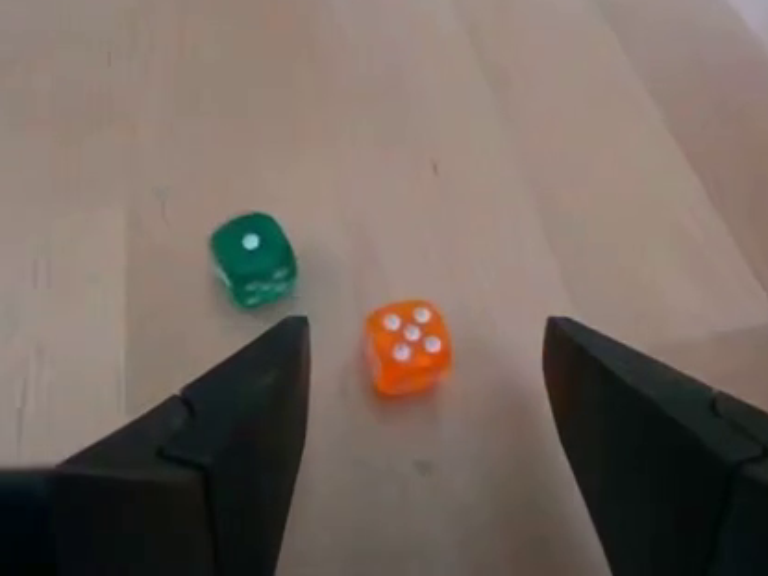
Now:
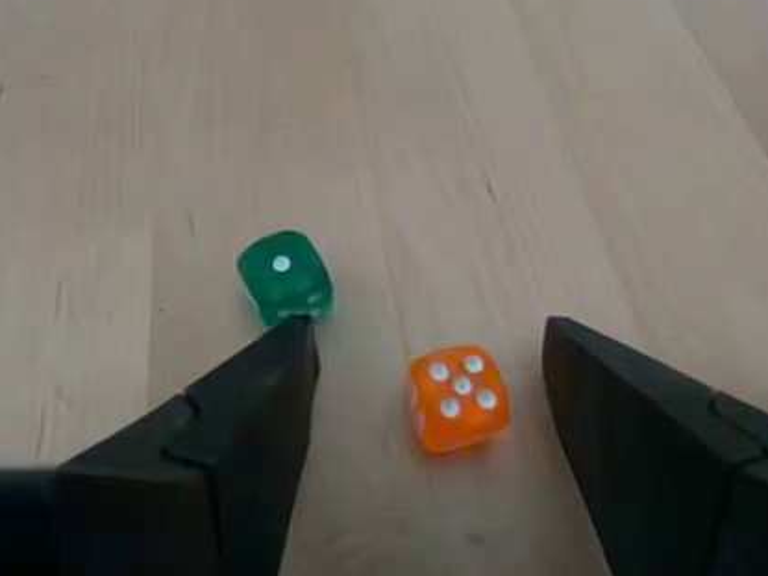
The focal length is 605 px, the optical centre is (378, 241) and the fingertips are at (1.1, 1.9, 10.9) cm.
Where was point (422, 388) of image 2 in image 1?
[377, 337]
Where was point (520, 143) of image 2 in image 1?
[463, 134]
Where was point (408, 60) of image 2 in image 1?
[362, 55]
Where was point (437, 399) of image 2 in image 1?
[390, 346]
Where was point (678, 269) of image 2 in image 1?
[598, 244]
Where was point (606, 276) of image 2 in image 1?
[538, 250]
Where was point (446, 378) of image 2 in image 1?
[398, 328]
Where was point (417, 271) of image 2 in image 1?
[373, 245]
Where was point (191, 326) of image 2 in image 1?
[165, 301]
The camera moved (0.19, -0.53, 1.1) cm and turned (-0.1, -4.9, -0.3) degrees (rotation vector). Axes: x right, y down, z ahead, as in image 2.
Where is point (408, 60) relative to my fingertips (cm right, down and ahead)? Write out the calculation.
Same point in image 1: (362, 55)
Lens distortion: small
Without the rotation = (362, 55) rotated by (0.1, 4.9, 0.3) degrees = (415, 54)
Shift in x = 415 - 408 = 7 px, too small to triangulate
Estimated depth ≈ 14.1 cm
Right of the camera = (x - centre x) · depth / focal length = (408 - 378) · 14.1 / 605 = 0.7 cm
Down from the camera = (y - centre y) · depth / focal length = (60 - 241) · 14.1 / 605 = -4.2 cm
Offset = (right, down, depth) - fingertips = (0.7, -4.2, 14.1) - (1.1, 1.9, 10.9) = (-0.4, -6.1, 3.2) cm
Between the fingers? no
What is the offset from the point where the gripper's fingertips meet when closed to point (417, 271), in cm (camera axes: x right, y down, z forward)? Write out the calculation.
Same point in image 1: (373, 245)
Lens distortion: small
Without the rotation = (373, 245) rotated by (0.1, 4.9, 0.3) degrees = (425, 244)
Shift in y = 244 - 271 = -27 px
Pixels from centre = 244 - 241 = 3 px
Depth = (focal length · move down - pixels from centre · move ahead) / shift = (605 · (-0.53) - 3 · 1.1) / (-27) = (-320.65 - 3.3) / (-27) = -323.95 / (-27) = 12.0 cm
Right of the camera = (x - centre x) · depth / focal length = (417 - 378) · 12.0 / 605 = 0.8 cm
Down from the camera = (y - centre y) · depth / focal length = (271 - 241) · 12.0 / 605 = 0.6 cm
Offset = (right, down, depth) - fingertips = (0.8, 0.6, 12.0) - (1.1, 1.9, 10.9) = (-0.3, -1.3, 1.1) cm
Between the fingers? maybe
